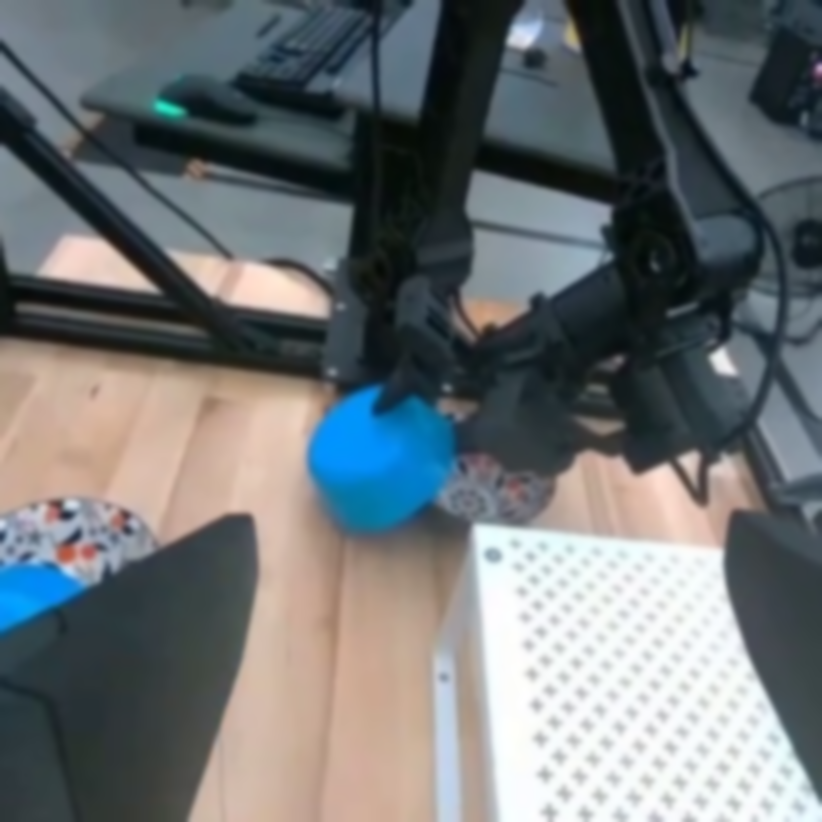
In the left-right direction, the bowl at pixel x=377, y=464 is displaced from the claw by 1.8 in left.
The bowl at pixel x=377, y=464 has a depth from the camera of 20.9 in.
